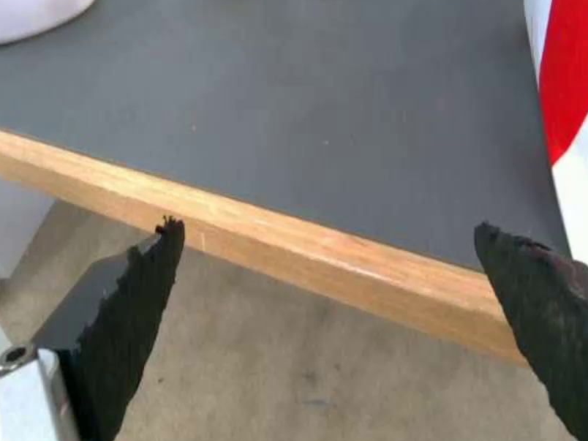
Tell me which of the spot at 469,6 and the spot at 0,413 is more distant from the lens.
The more distant is the spot at 469,6.

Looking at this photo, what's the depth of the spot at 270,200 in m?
Close to 0.221 meters.

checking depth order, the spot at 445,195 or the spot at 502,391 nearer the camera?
The spot at 445,195, it seems.

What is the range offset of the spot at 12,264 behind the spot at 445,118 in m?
The spot at 12,264 is farther by 0.903 meters.

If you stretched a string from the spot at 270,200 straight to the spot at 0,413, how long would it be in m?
My estimate is 0.165 meters.

